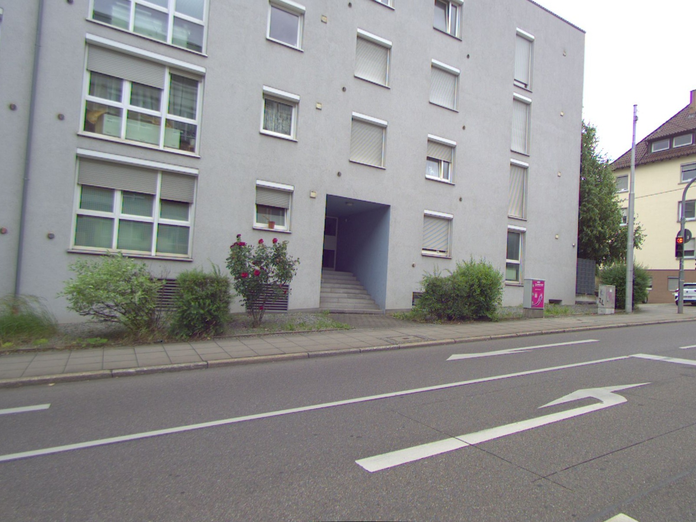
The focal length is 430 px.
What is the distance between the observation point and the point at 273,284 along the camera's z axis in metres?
11.0

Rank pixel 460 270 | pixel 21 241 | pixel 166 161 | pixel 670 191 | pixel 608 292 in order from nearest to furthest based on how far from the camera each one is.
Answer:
pixel 21 241 → pixel 166 161 → pixel 460 270 → pixel 608 292 → pixel 670 191

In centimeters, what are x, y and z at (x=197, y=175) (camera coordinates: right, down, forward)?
(-412, -225, 1194)

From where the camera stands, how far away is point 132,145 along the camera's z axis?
36.9ft

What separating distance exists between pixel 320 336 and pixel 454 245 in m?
8.49

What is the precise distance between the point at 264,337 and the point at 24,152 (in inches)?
271

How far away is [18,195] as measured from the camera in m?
10.1

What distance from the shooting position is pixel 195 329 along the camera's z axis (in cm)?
952

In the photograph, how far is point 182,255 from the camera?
1170 cm

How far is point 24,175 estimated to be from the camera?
397 inches

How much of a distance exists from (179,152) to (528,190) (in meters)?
14.2

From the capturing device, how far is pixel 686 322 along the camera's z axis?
1370 cm

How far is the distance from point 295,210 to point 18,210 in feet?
22.0

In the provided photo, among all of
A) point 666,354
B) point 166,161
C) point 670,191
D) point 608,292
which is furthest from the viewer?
point 670,191

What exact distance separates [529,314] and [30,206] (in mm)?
14364

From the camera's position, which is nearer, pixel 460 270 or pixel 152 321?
pixel 152 321

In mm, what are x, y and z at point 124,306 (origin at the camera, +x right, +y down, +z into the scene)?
(-4691, 928, 9193)

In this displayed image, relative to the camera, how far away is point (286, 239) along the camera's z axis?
1316 cm

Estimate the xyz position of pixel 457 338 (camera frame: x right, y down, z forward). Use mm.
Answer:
(2640, 1780, 10173)

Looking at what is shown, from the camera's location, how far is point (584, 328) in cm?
1211

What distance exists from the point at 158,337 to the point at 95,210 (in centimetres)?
405

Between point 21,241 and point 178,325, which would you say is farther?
point 21,241

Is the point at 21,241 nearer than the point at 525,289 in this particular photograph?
Yes
